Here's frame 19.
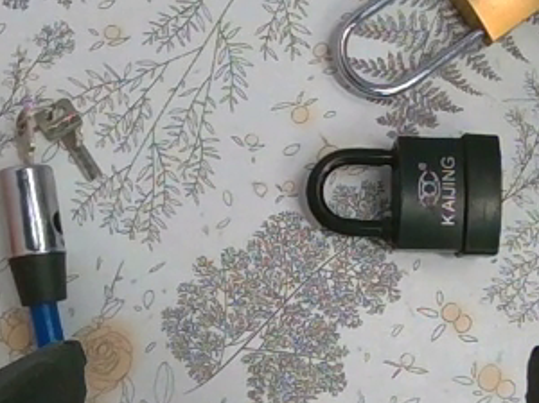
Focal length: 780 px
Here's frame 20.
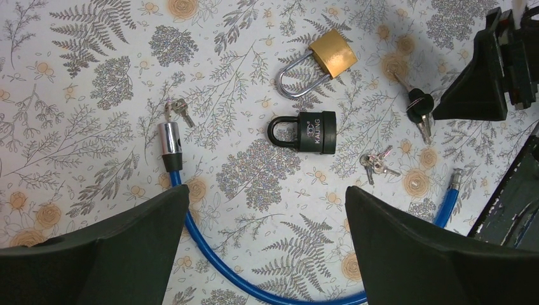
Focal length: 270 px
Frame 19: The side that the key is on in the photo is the left.
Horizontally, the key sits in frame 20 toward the left.
